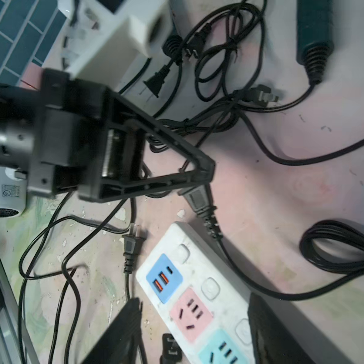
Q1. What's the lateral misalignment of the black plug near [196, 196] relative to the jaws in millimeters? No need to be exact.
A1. Right: 5 millimetres

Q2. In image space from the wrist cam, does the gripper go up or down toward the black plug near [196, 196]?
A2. Up

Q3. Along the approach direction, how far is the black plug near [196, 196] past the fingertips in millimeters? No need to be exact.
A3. 72 millimetres

